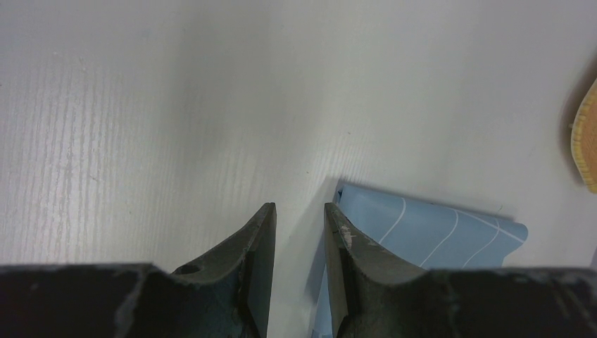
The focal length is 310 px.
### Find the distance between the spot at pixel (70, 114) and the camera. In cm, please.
17.1

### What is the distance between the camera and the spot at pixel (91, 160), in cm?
18.1

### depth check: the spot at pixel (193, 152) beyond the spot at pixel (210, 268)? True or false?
True.

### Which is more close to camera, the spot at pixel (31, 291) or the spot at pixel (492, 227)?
spot at pixel (31, 291)

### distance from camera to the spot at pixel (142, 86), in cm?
18.5

